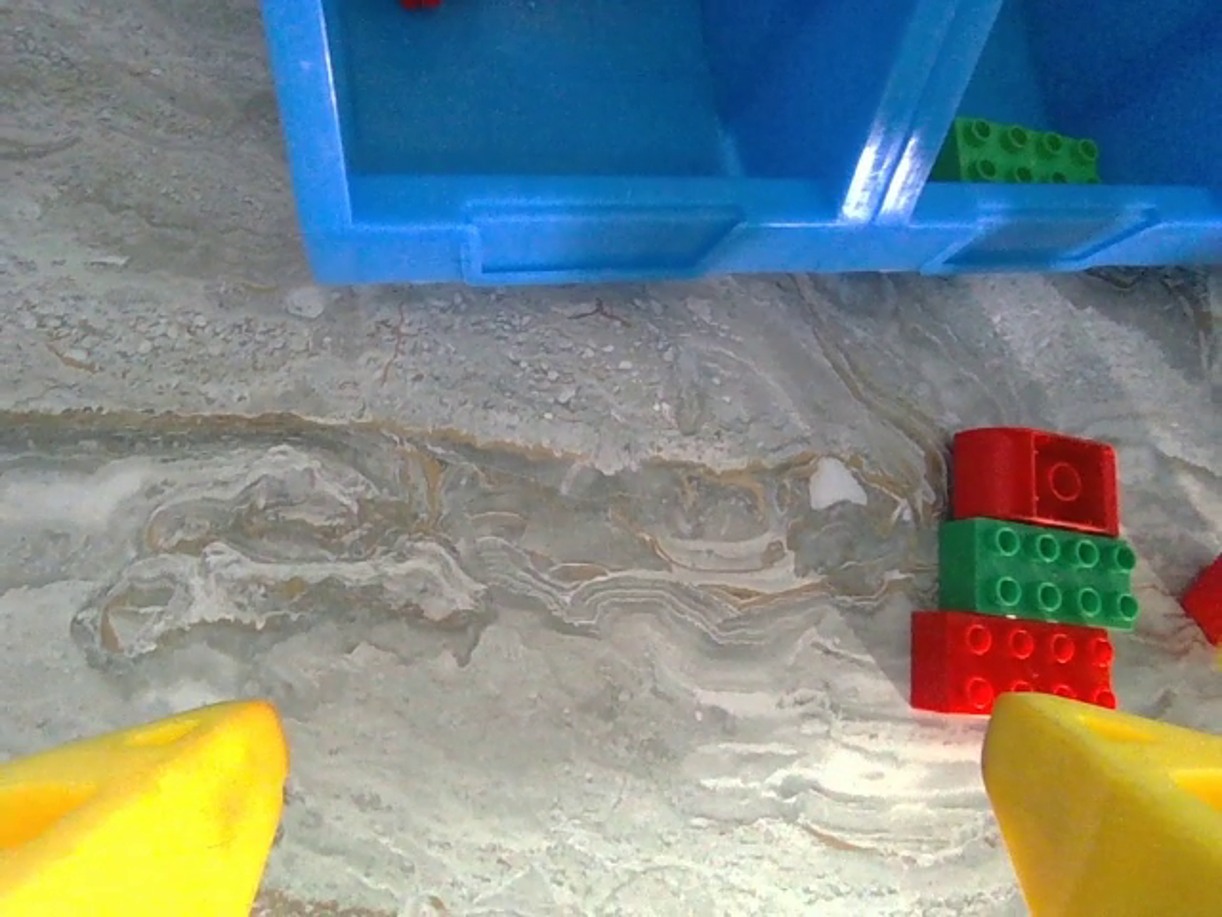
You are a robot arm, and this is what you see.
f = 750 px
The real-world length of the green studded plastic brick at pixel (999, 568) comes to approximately 66 mm.
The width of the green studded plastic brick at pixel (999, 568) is 30 mm.
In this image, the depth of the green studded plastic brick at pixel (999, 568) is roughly 244 mm.
